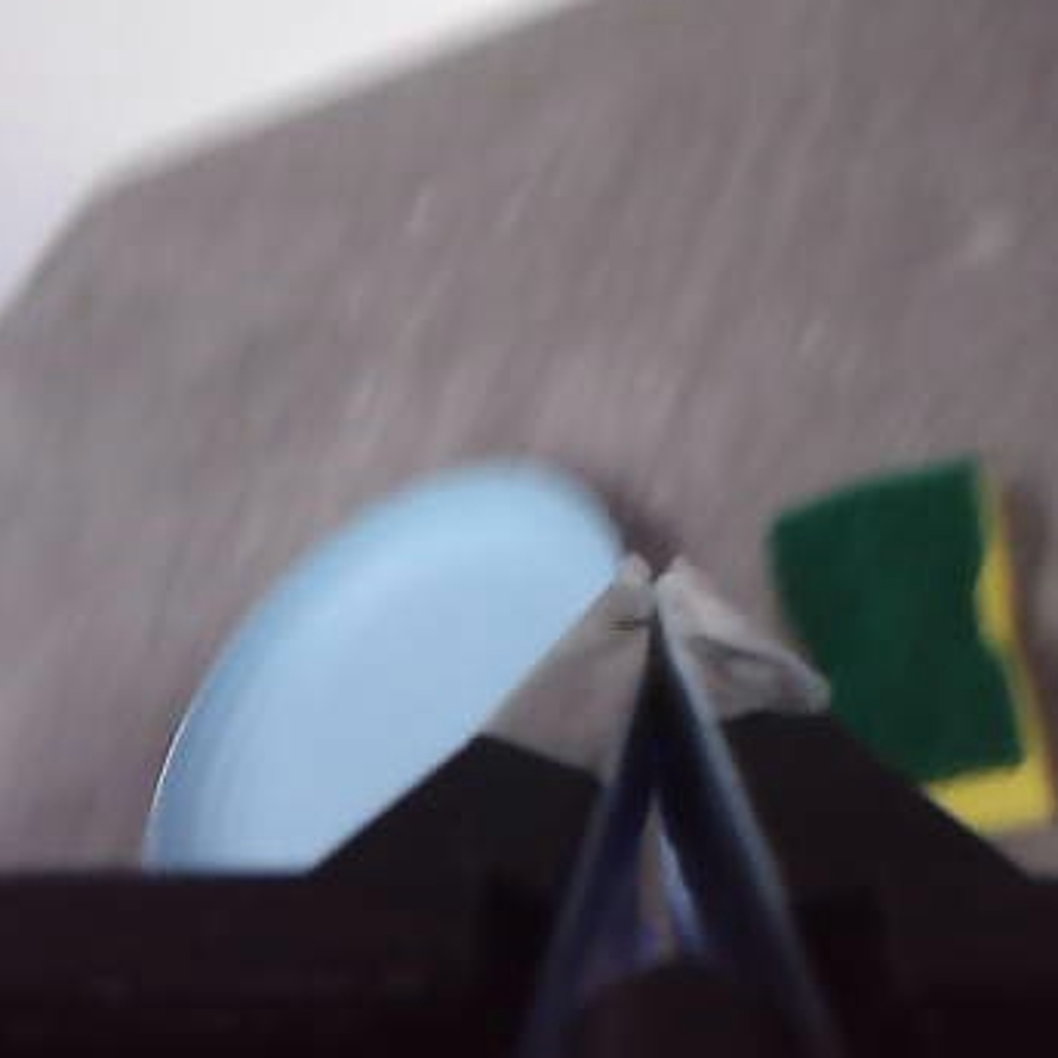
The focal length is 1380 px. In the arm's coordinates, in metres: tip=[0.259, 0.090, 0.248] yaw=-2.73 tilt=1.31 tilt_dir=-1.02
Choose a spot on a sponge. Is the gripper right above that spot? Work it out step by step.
Sponge: at (911, 625)
Spot straight below the gripper: below the image
Error right in the image ≈ -0.026 m
Error up in the image ≈ 0.158 m
Image right, in the arm's axes = (cos(yaw), sin(yaw)) = (cos(-2.73), sin(-2.73)) = (-0.916, -0.400)
Image up, in the arm's axes = (-sin(yaw), cos(yaw)) = (0.400, -0.916)
Move = error right × image right + error up × image up = -0.026 × (-0.916, -0.400) + 0.158 × (0.400, -0.916) = (0.087, -0.134) m
New position = tip + move = (0.259, 0.090) + (0.087, -0.134) = (0.346, -0.044) m
Distance to move = √(0.087² + (-0.134)²) = 0.160 m
Lined up (within 0.02 m)? 0.160 ≥ 0.02, so no
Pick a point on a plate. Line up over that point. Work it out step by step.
Plate: at (373, 668)
Spot straight below the gripper: below the image
Error right in the image ≈ -0.241 m
Error up in the image ≈ 0.246 m
Image right, in the arm's axes = (cos(yaw), sin(yaw)) = (cos(-2.73), sin(-2.73)) = (-0.916, -0.400)
Image up, in the arm's axes = (-sin(yaw), cos(yaw)) = (0.400, -0.916)
Move = error right × image right + error up × image up = -0.241 × (-0.916, -0.400) + 0.246 × (0.400, -0.916) = (0.319, -0.129) m
New position = tip + move = (0.259, 0.090) + (0.319, -0.129) = (0.578, -0.039) m
Distance to move = √(0.319² + (-0.129)²) = 0.344 m
Lined up before moving (within 0.02 m)? 0.344 ≥ 0.02, so no
